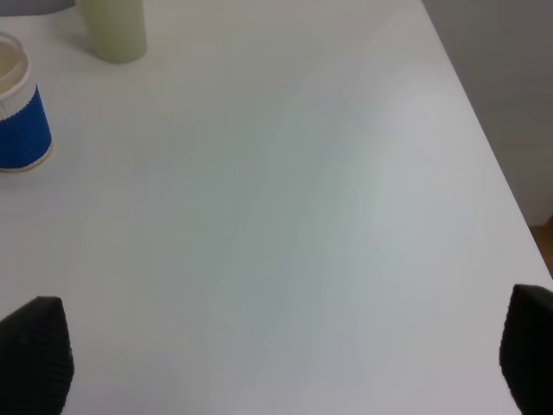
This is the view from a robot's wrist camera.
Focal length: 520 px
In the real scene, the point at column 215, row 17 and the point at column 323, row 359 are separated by 42.1 centimeters, point to point.
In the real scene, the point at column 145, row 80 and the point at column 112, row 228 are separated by 18.6 centimeters, point to point.
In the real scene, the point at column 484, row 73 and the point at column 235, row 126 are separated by 55.6 centimeters, point to point.
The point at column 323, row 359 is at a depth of 35.0 centimeters.
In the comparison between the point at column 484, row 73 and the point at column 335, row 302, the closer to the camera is the point at column 335, row 302.
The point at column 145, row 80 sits 52.8 centimeters from the camera.
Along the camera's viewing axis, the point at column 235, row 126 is 49.0 centimeters out.
